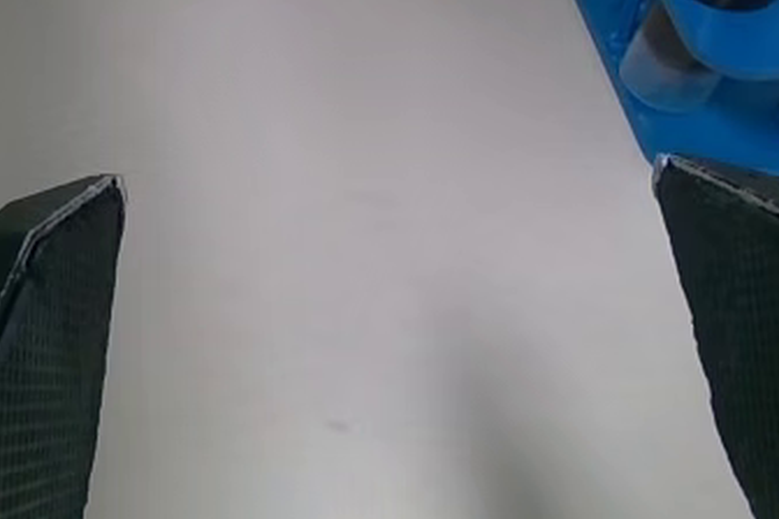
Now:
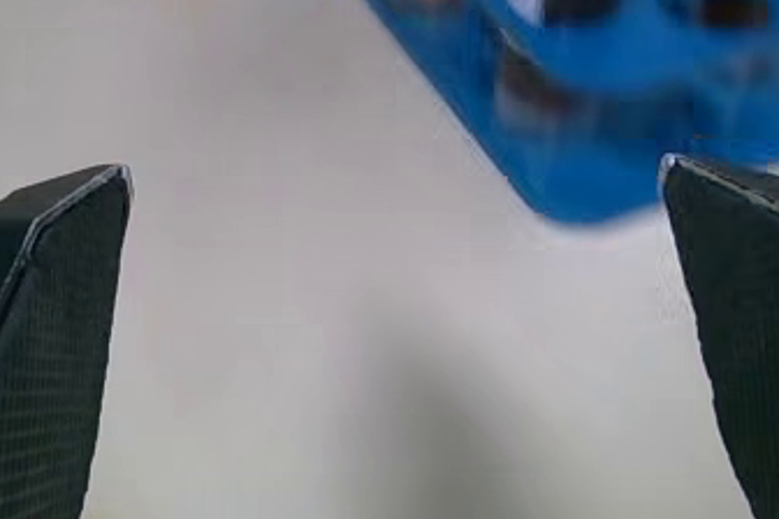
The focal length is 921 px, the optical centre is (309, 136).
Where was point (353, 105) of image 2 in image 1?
[512, 26]
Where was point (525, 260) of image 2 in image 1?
[625, 197]
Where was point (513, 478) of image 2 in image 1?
[564, 362]
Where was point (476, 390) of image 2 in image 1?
[554, 289]
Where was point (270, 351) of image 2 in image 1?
[396, 216]
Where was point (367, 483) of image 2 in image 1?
[449, 335]
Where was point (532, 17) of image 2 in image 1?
out of view
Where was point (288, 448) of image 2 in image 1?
[394, 294]
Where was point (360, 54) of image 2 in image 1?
out of view
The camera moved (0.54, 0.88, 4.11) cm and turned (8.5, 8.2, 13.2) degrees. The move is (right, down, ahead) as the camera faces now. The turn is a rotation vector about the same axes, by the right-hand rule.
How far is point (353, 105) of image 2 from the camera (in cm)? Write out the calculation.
Match in image 1: (512, 26)
Lens distortion: small
Corrected for the turn = (512, 26) rotated by (-8.5, -8.2, -13.2) degrees = (363, 136)
Disparity in y = 136 − 105 = 31 px
Pixels from centre = 136 − 136 = 0 px
Depth = (focal length × move down − pixels from centre × move ahead) / disparity = (921 × 0.88 − 0 × 4.11) / 31 = (810.48 − 0) / 31 = 810.48 / 31 = 26.1 cm
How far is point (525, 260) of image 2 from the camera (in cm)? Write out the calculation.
Match in image 1: (625, 197)
Lens distortion: small
Corrected for the turn = (625, 197) rotated by (-8.5, -8.2, -13.2) degrees = (509, 273)
Disparity in x = 509 − 525 = -16 px
Pixels from centre = 509 − 309 = 200 px
Depth = (focal length × move right − pixels from centre × move ahead) / disparity = (921 × 0.54 − 200 × 4.11) / (-16) = (497.34 − 822) / (-16) = -324.66 / (-16) = 20.3 cm
